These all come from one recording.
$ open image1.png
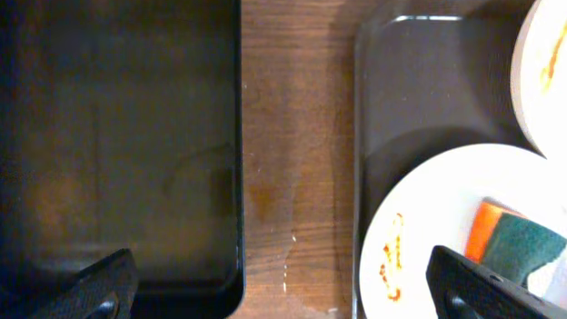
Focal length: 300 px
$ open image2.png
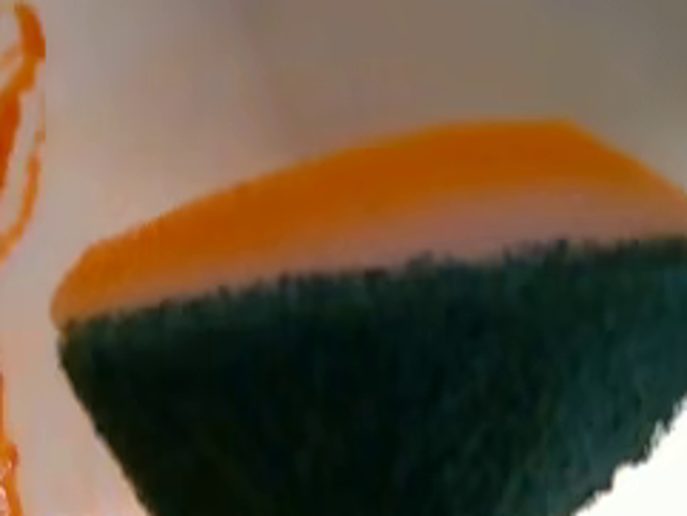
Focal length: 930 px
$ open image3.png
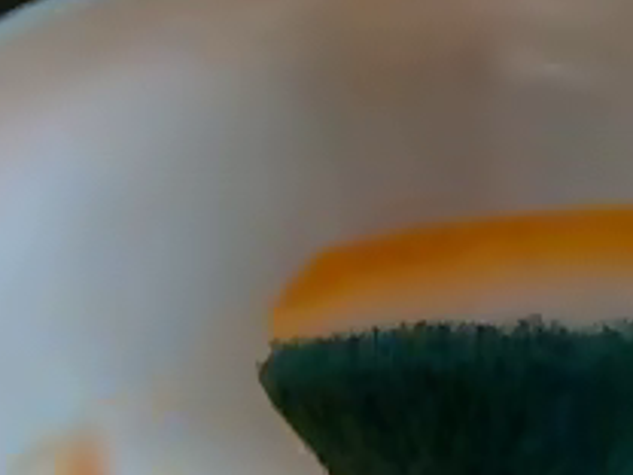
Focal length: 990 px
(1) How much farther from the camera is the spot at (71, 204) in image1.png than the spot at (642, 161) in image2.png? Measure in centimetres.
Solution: 8.1 centimeters
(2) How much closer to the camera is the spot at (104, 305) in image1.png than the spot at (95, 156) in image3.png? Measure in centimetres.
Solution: 3.1 centimeters
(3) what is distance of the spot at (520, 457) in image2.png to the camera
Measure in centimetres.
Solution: ~6.9 centimeters
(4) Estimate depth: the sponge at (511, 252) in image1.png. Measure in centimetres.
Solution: ~21.9 centimeters
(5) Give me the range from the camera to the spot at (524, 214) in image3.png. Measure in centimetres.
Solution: ~12.2 centimeters
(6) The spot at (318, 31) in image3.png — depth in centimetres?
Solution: ~11.2 centimeters
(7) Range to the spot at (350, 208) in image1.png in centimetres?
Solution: ~23.2 centimeters
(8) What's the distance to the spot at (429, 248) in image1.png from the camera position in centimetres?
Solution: ~23.7 centimeters
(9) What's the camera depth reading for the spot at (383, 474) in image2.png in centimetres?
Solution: ~6.8 centimeters
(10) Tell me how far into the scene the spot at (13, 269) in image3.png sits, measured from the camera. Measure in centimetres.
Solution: ~11.4 centimeters
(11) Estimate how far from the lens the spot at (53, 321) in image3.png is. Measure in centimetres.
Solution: ~11.5 centimeters
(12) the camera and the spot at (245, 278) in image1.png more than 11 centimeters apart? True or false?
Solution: true
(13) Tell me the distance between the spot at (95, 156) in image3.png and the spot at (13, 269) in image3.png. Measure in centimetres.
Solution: ~1.5 centimeters
